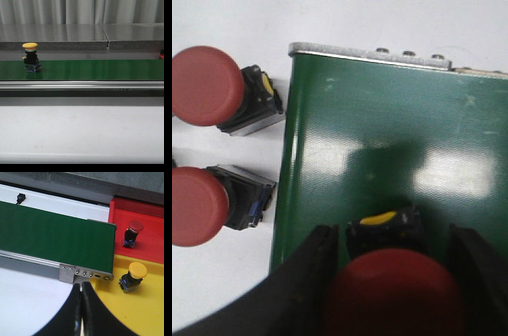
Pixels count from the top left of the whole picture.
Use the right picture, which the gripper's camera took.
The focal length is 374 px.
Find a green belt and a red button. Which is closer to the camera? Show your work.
Green belt: at (492, 176), depth: about 18.7 cm
Red button: at (394, 308), depth: about 9.9 cm
Depths: 9.9 < 18.7
Closer to the camera: red button
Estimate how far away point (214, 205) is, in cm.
18.2
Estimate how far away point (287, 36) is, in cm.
25.1
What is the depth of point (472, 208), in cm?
18.7
